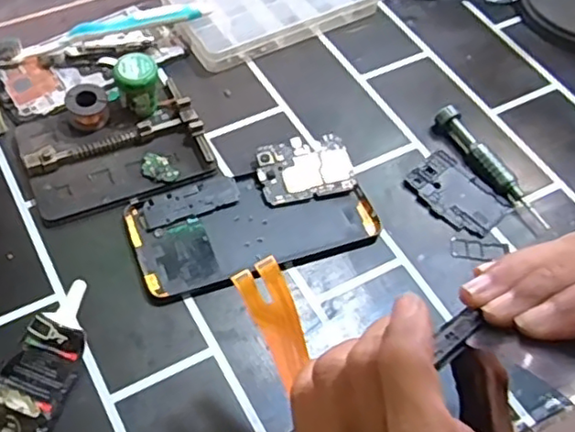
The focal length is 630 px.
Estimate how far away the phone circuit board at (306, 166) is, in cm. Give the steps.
Edge pixels: (257, 178), (350, 160)
Real size parallel to the image plane ≈ 6.7 cm
Size in the image = √((350 − 257)² + (178 − 160)²) = 95 px
Depth = focal length × real size ÷ size in the image = 630 × 6.7 ÷ 95 = 44.4 cm
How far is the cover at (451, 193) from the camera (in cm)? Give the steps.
Edge pixels: (419, 164), (494, 228)
Real size parallel to the image plane ≈ 6.9 cm
Size in the image = √((494 − 419)² + (228 − 164)²) = 99 px
Depth = focal length × real size ÷ size in the image = 630 × 6.9 ÷ 99 = 43.9 cm
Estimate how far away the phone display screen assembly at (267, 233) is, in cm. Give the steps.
Edge pixels: (134, 259), (366, 196)
Real size parallel to the image plane ≈ 16.3 cm
Size in the image = √((366 − 134)² + (259 − 196)²) = 240 px
Depth = focal length × real size ÷ size in the image = 630 × 16.3 ÷ 240 = 42.8 cm
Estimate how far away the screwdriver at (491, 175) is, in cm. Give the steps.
Edge pixels: (437, 113), (549, 228)
Real size parallel to the image plane ≈ 11.6 cm
Size in the image = √((549 − 437)² + (228 − 113)²) = 161 px
Depth = focal length × real size ÷ size in the image = 630 × 11.6 ÷ 161 = 45.4 cm
